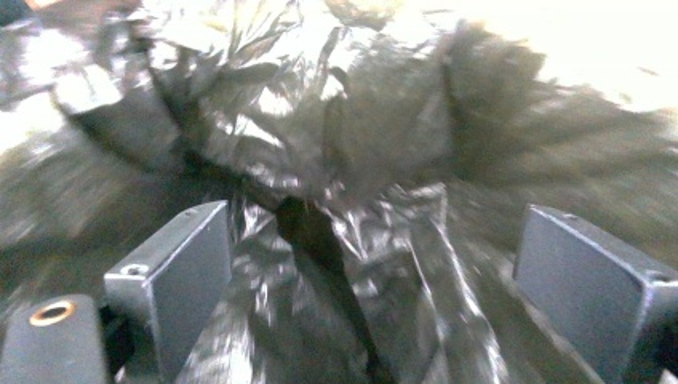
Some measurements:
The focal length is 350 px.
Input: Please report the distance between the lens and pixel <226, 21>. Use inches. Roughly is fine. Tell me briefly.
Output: Pixel <226, 21> sits 10 in from the camera.
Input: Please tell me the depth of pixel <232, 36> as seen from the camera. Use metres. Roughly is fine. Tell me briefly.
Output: The camera is separated from pixel <232, 36> by 0.26 m.
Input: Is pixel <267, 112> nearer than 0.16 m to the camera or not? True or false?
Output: false
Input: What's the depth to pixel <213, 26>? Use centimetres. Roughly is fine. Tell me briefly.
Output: The camera sees pixel <213, 26> at a depth of 26 cm.
